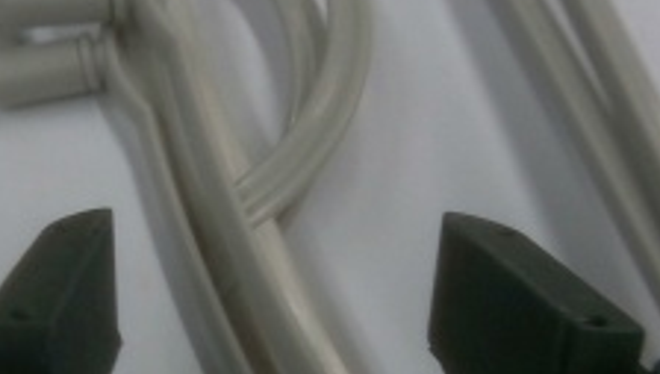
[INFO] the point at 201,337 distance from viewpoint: 127 millimetres
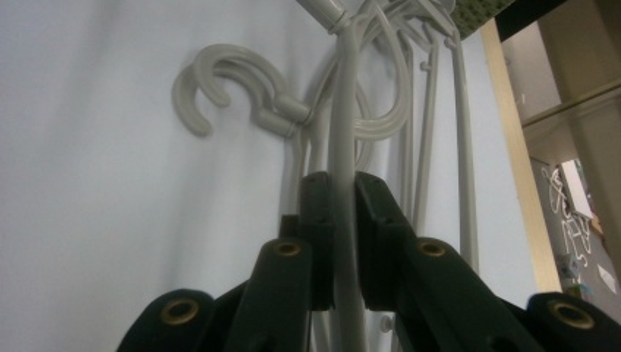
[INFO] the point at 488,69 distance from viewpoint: 438 millimetres
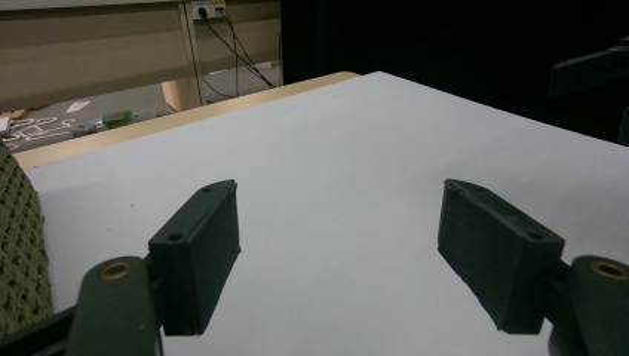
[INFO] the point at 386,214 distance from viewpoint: 311 millimetres
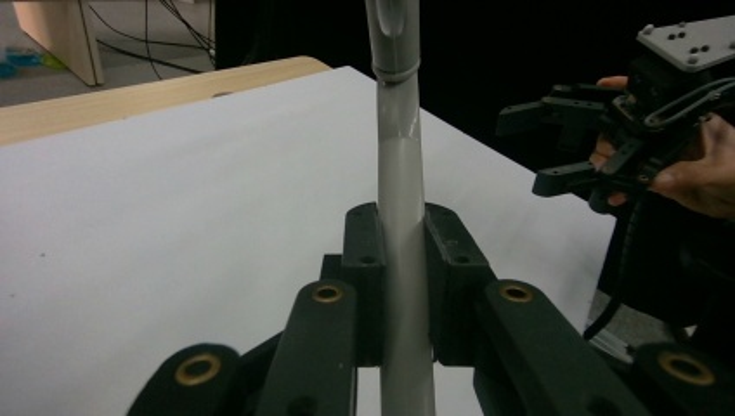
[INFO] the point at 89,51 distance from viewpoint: 1415 millimetres
